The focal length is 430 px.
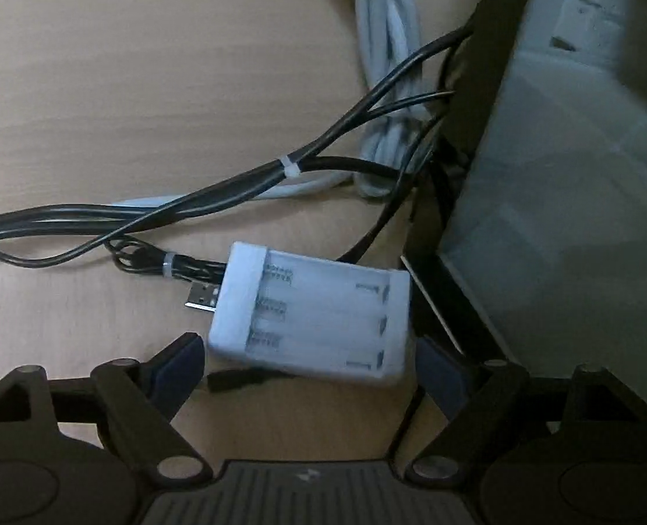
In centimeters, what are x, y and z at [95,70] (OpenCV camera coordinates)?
(-9.8, -8.2, 15.5)

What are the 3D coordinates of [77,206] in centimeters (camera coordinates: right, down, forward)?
(-11.6, -2.5, 18.0)

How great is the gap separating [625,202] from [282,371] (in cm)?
13.7

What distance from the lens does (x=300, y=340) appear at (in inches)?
6.73

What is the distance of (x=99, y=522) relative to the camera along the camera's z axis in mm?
43

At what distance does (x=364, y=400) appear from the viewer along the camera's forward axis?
0.565ft

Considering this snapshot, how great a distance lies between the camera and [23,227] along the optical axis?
0.165 metres

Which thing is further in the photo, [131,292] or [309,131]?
[309,131]

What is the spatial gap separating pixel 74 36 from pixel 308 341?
0.161 meters

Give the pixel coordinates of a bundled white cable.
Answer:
(384, 20)

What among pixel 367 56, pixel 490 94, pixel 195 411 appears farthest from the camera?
pixel 367 56

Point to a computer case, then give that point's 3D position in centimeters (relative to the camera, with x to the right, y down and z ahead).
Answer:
(623, 136), at (8.8, -3.5, 10.1)

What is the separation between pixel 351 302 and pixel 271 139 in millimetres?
93

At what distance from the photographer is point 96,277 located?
0.625 feet

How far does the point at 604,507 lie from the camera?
0.045 meters

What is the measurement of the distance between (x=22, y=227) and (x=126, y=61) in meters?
0.089

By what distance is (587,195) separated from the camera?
107 mm

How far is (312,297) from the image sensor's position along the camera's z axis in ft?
0.586

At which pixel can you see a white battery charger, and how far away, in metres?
(314,310), 0.177 metres

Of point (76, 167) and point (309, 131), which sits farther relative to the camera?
point (309, 131)
